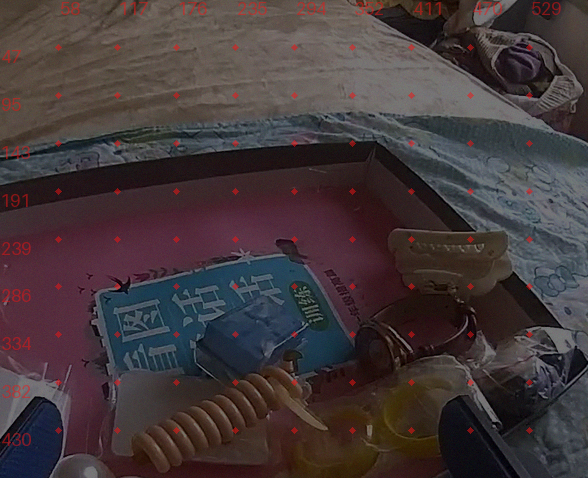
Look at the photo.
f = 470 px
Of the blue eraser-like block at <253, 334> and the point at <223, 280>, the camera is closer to the blue eraser-like block at <253, 334>.
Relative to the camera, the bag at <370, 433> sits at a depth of 17 centimeters.
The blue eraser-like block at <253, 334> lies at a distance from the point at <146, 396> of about 5 centimeters.
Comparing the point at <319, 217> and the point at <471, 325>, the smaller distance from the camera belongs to the point at <471, 325>.
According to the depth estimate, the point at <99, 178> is 26 centimeters from the camera.
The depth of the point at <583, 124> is 150 centimeters.
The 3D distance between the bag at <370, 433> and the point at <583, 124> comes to 180 centimeters.
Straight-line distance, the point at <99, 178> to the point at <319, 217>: 15 centimeters.
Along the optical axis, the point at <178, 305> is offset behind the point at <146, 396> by 5 centimeters.
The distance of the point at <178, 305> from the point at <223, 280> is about 3 centimeters.
